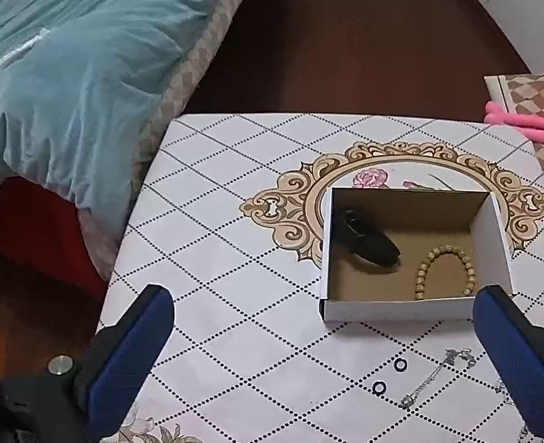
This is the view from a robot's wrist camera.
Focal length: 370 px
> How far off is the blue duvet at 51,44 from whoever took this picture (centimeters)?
It's about 41.7 cm away.
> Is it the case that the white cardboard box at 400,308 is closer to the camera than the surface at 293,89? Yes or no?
yes
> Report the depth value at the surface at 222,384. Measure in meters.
About 0.337 m.
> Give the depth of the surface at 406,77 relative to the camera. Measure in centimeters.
123.4 cm or so.
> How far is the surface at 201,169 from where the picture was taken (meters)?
It's about 0.487 m away.
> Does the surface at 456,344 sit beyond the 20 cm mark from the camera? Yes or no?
yes
